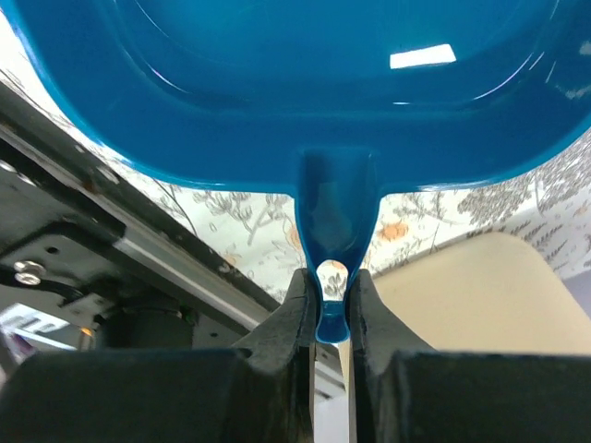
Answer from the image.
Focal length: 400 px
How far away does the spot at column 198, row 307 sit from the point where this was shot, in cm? 30.0 centimeters
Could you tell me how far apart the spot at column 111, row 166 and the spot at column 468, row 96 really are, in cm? 17.5 centimeters
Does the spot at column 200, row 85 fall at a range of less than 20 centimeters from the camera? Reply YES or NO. YES
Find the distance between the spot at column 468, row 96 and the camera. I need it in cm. 10.1 centimeters
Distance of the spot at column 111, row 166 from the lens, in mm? 210 millimeters
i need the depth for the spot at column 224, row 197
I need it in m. 0.234 meters
